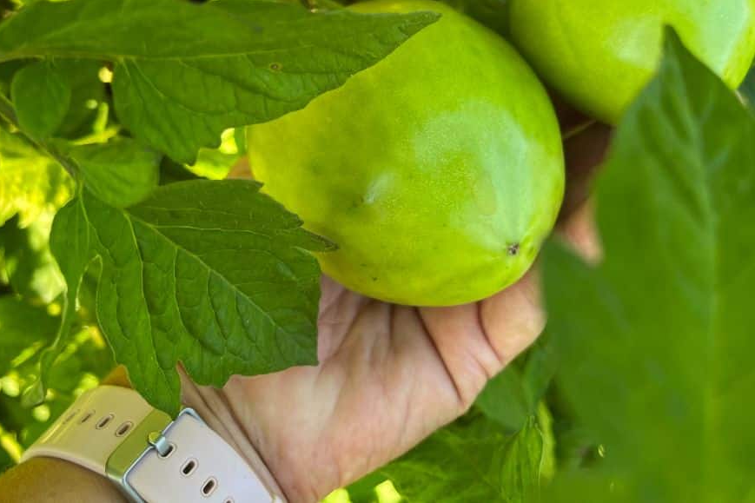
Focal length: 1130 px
How far are the green tomato at (422, 165) and the tomato leaf at (205, 58) from each other?

around 80 millimeters

How wide do my fingers need to spread to hold the green tomato at (422, 165)?

around 80 millimeters

